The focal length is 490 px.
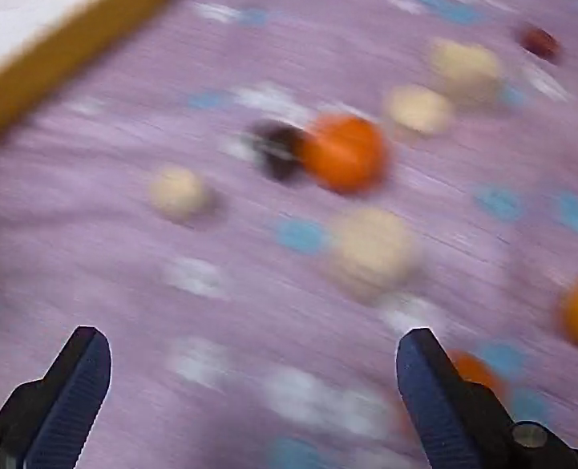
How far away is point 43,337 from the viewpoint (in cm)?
17.9

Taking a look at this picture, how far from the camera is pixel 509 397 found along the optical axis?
0.165m

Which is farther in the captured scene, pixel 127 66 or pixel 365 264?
pixel 127 66

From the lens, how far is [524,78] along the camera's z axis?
26.8 centimetres

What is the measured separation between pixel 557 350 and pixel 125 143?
22.5 centimetres

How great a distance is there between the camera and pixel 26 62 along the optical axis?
238mm

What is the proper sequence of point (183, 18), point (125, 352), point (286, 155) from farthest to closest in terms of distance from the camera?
1. point (183, 18)
2. point (286, 155)
3. point (125, 352)

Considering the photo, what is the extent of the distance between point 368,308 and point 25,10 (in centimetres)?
34.8

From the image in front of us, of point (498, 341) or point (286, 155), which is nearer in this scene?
point (498, 341)

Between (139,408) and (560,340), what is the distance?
0.166 meters

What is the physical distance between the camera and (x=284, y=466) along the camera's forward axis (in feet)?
0.505

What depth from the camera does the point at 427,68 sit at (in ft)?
0.888

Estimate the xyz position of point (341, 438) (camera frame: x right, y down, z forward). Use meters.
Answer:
(0.019, 0.071, 0.160)

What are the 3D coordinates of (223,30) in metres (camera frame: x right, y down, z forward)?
(-0.041, -0.132, 0.298)

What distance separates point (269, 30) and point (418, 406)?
26.1cm

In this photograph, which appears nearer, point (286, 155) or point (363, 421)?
point (363, 421)

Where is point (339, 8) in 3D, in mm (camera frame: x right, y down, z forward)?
(37, -154, 312)

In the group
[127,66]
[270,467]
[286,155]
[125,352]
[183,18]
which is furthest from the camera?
[183,18]

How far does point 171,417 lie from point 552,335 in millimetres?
151

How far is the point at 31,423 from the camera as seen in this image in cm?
7.3

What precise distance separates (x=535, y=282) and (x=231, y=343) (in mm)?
129

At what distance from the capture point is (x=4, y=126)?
247 millimetres

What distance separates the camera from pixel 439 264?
197 mm
